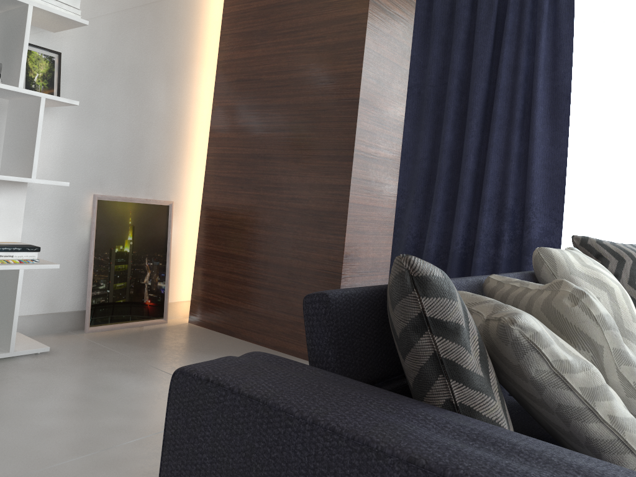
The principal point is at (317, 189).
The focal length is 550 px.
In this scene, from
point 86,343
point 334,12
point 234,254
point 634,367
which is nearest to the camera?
point 634,367

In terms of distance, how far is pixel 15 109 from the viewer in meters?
2.41

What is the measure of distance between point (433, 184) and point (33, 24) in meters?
2.83

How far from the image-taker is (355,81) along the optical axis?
265cm

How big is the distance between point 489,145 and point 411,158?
64 cm

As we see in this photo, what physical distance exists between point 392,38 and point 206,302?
70.0 inches

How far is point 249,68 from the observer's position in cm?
309

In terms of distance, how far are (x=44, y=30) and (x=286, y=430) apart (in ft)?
8.26

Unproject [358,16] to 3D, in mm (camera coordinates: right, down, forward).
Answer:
(195, -844, 2674)

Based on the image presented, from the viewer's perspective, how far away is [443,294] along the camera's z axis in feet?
2.36

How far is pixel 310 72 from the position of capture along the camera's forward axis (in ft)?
9.27

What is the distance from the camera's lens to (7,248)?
2.25 metres

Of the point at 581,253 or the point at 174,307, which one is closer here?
the point at 581,253

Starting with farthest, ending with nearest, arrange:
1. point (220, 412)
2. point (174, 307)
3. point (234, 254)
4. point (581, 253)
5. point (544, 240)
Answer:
point (544, 240) → point (174, 307) → point (234, 254) → point (581, 253) → point (220, 412)

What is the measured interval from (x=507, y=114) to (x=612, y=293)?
91.7 inches

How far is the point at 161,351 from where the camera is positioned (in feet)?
8.43

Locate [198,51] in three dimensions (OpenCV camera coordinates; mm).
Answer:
(-720, -833, 3305)

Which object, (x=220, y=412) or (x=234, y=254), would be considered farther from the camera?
(x=234, y=254)

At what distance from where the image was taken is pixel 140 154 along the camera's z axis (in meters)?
3.03

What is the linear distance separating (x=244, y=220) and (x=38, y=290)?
3.48ft

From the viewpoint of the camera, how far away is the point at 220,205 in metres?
3.14

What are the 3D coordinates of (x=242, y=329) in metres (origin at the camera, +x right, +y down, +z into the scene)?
(-0.41, 0.75, 2.95)

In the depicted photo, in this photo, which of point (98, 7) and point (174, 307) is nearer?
point (98, 7)
